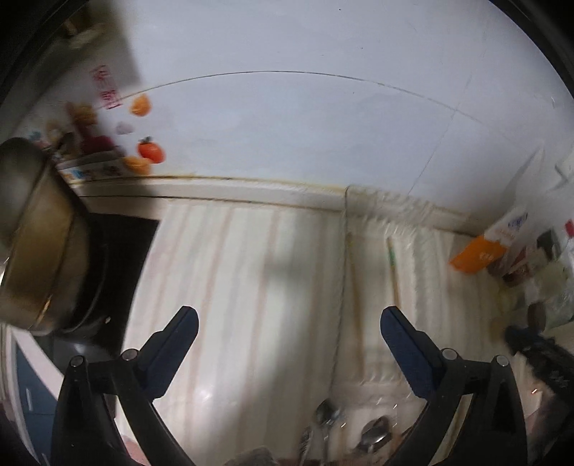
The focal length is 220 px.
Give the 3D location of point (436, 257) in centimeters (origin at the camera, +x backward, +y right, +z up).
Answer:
(-32.9, 26.6, -2.6)

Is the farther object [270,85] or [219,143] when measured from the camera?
[219,143]

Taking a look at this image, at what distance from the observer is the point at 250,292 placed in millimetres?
305

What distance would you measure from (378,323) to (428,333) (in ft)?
0.316

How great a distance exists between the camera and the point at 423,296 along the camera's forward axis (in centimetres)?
29.9

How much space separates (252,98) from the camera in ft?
0.683

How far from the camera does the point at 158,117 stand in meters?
0.231

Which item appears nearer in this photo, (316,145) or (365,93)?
(365,93)

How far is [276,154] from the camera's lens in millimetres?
288

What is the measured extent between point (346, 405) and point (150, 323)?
317 millimetres

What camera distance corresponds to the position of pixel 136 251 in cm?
32.8

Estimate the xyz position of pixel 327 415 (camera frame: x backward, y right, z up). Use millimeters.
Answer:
(-226, 52, -238)

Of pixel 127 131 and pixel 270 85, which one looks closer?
pixel 270 85

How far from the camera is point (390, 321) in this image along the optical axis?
0.091 metres

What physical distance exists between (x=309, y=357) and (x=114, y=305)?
1.114ft

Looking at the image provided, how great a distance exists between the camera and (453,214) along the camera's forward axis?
0.311 meters

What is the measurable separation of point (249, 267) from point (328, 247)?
0.414 feet

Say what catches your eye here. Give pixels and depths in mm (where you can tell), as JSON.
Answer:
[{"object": "metal pot", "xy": [32, 233]}, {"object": "striped cloth", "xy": [233, 269], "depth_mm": 320}]
